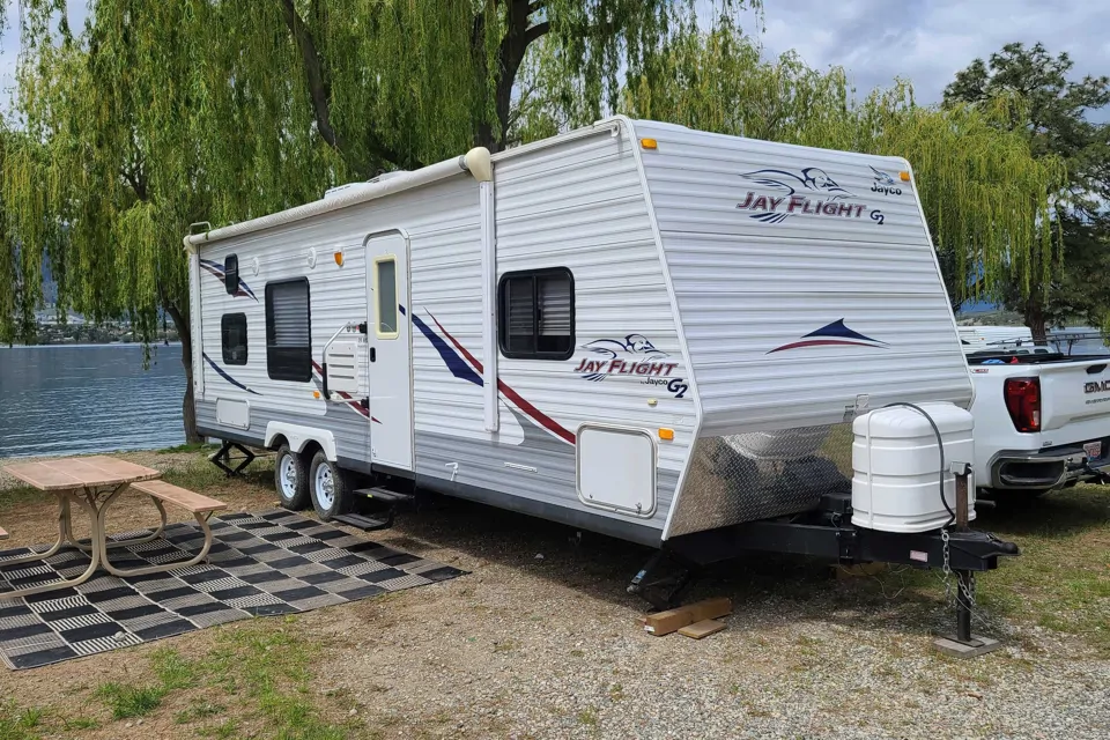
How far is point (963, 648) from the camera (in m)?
4.82
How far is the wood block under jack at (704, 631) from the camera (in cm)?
528.5
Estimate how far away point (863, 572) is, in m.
6.13
